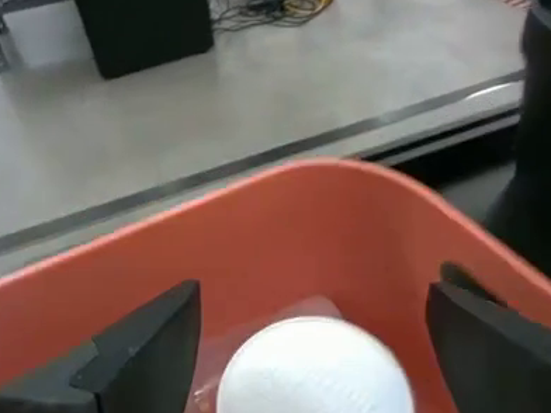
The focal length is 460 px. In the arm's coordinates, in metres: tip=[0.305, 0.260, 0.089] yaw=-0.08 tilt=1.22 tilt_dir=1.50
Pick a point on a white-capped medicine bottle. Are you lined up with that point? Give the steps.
White-capped medicine bottle: pixel (312, 394)
Where the gripper would land, going straight down: (315, 327)
Gap right in the image ≈ -0.002 m
Gap up in the image ≈ -0.017 m
Image right, in the arm's axes = (cos(yaw), sin(yaw)) = (cos(-0.08), sin(-0.08)) = (0.997, -0.080)
Image up, in the arm's axes = (-sin(yaw), cos(yaw)) = (0.080, 0.997)
Move = gap right × image right + gap up × image up = -0.002 × (0.997, -0.080) + (-0.017) × (0.080, 0.997) = (-0.003, -0.017) m
Target = tip + move = (0.305, 0.260) + (-0.003, -0.017) = (0.302, 0.243) m
Length of the move = √((-0.003)² + (-0.017)²) = 0.017 m
Lined up (within 0.02 m)? 0.017 < 0.02, so yes
